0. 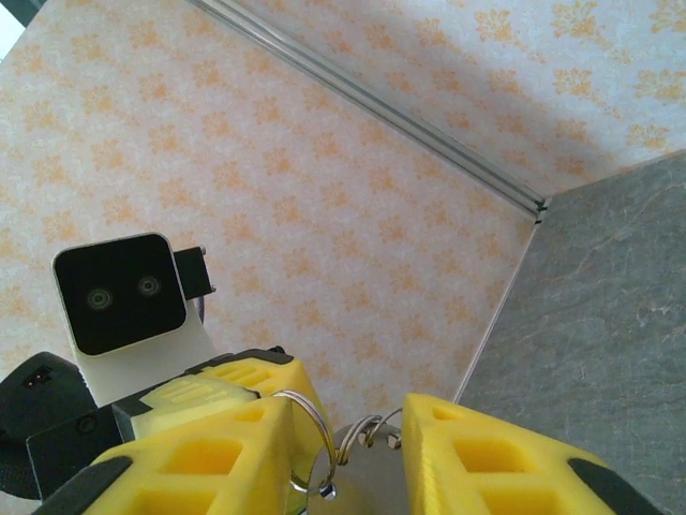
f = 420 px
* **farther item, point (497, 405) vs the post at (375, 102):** the post at (375, 102)
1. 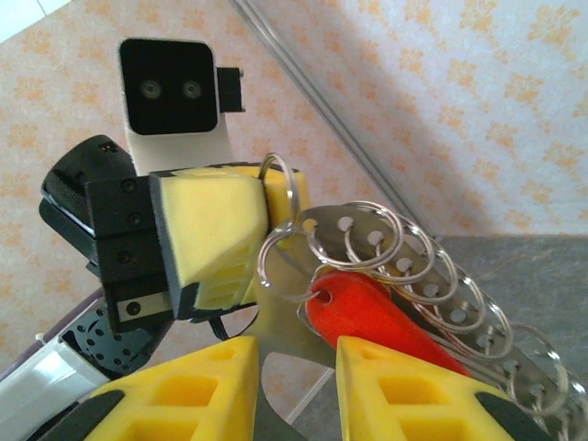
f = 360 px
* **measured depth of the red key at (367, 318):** 8.5 cm
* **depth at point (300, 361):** 85.9 cm
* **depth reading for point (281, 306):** 9.9 cm
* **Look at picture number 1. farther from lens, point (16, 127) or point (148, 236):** point (16, 127)
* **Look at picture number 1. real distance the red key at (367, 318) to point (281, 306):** 2.5 cm
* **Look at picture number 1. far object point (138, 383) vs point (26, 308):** point (26, 308)
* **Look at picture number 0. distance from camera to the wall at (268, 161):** 75.3 cm
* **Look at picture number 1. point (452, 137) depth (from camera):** 67.9 cm
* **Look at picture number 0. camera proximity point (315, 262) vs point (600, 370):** point (600, 370)
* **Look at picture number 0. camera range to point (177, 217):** 71.9 cm
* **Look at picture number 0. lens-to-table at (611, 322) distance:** 48.4 cm
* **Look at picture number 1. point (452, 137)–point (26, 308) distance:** 86.9 cm
